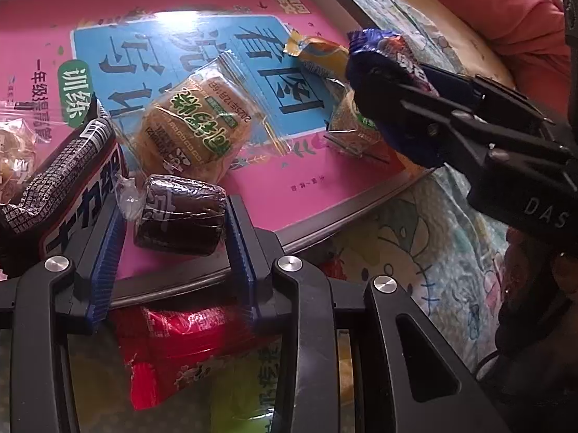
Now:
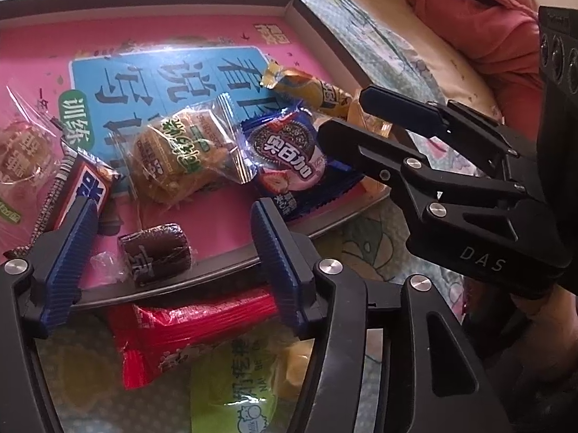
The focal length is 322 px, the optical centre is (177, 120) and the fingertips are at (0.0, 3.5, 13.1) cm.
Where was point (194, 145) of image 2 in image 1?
[217, 122]
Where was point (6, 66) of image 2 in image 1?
[2, 37]
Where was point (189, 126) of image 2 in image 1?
[204, 98]
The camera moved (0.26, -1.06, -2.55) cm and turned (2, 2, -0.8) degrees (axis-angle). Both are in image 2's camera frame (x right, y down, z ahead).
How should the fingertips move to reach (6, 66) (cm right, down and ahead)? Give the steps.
Same point in image 1: (2, 37)
Lens distortion: too large to triangulate
Depth by eye ≈ 21.3 cm
Right of the camera ≈ -12.7 cm
Down from the camera ≈ -4.1 cm
Offset = (right, down, depth) − fingertips = (-12.7, -4.1, 21.3) − (0.0, 3.5, 13.1) = (-12.7, -7.6, 8.2) cm
Would closing now pinch that exact spot? no
